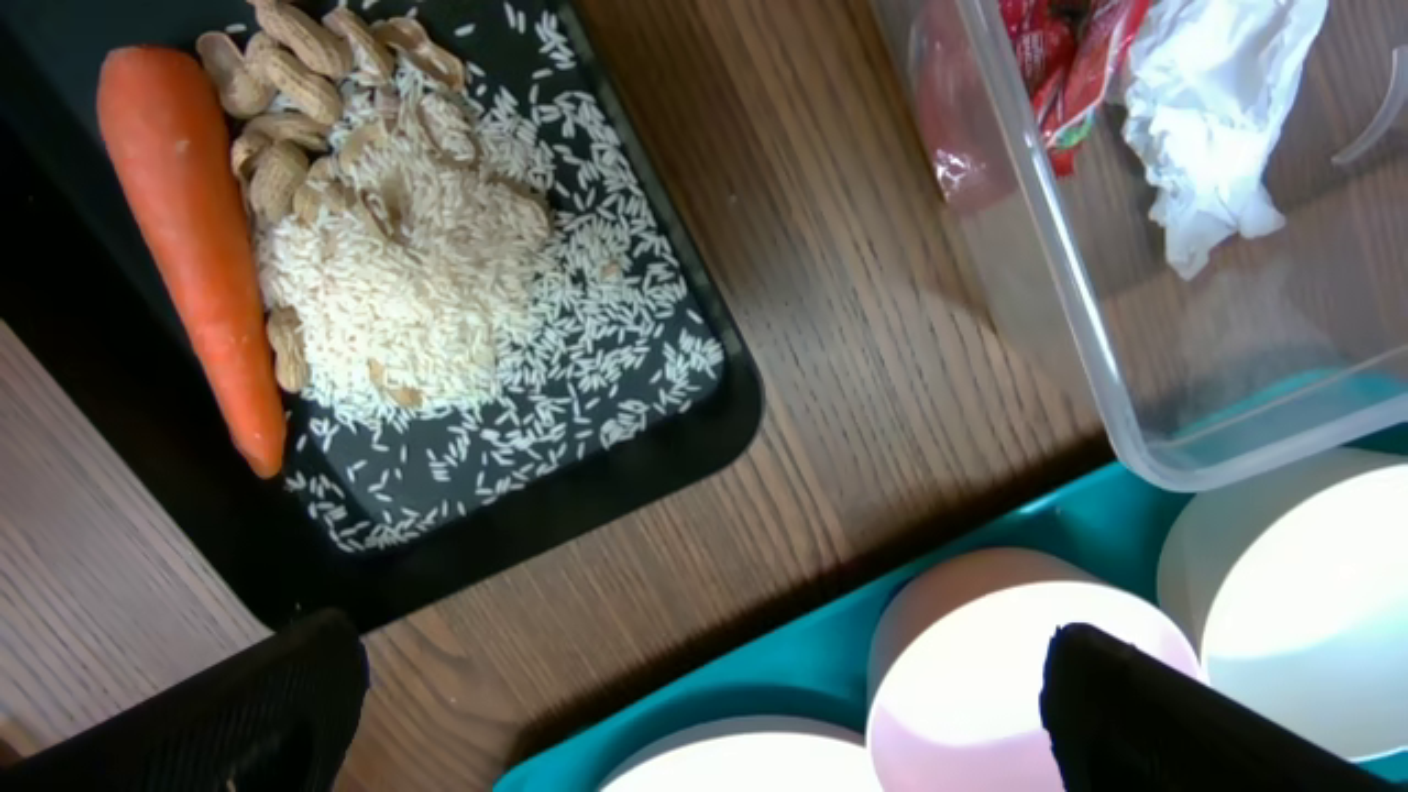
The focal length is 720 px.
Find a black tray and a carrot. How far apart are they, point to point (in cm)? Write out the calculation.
Black tray: at (656, 434), depth ~ 26.0 cm
Carrot: at (199, 243), depth ~ 21.1 cm
Offset in the image plane ~ 14.6 cm
Depth offset = 26.0 - 21.1 = 4.9 cm
Straight-line distance = sqrt(offset in the image plane**2 + depth offset**2) = sqrt(14.6**2 + 4.9**2) = 15.4 cm
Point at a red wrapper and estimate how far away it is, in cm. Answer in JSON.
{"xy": [1057, 64], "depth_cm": 20.8}
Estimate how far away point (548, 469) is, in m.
0.27
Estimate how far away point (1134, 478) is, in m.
0.27
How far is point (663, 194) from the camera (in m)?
0.23
